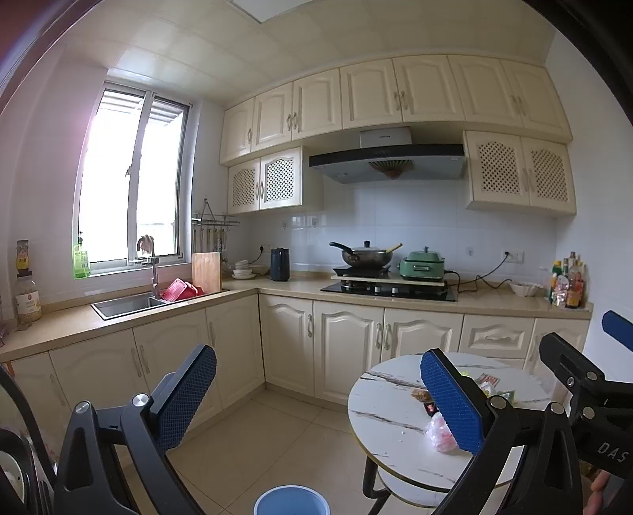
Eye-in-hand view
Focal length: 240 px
Depth of pixel (203, 422) from the viewer?
A) 0.7 meters B) 1.2 meters
Answer: B)
What's the distance to pixel (336, 255) from the camera position?
A) 4.0 meters B) 2.8 meters C) 1.4 meters D) 2.0 meters
Answer: D)
What's the camera's distance to pixel (227, 388)?
A) 2.5 meters B) 1.4 meters
Answer: B)
Does pixel (152, 121) or pixel (378, 448) sit farther from the camera?
A) pixel (378, 448) B) pixel (152, 121)
Answer: B)
What depth would a depth sensor at the camera report for pixel (446, 310)?
A) 1.1 meters B) 0.8 meters C) 0.5 meters
Answer: A)
Tell me how far it is between pixel (227, 388) and pixel (378, 448).
A) 0.8 meters B) 3.1 meters C) 1.9 meters D) 1.2 meters
Answer: D)
distance camera pixel (279, 300)
A) 3.2 meters B) 1.5 meters
Answer: B)
